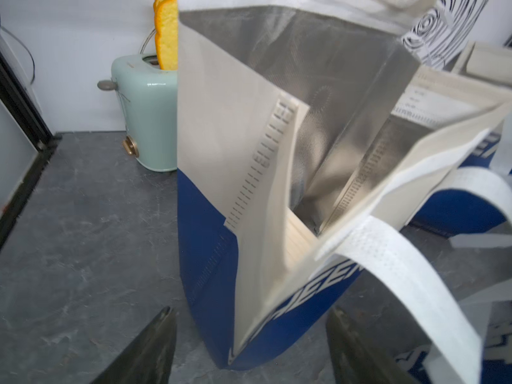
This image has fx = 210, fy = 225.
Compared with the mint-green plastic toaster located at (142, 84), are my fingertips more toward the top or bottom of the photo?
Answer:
bottom
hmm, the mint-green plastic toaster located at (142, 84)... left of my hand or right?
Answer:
left
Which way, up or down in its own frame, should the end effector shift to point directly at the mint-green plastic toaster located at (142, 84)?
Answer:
up
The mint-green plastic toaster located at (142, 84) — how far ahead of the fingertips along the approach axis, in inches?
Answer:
10.8
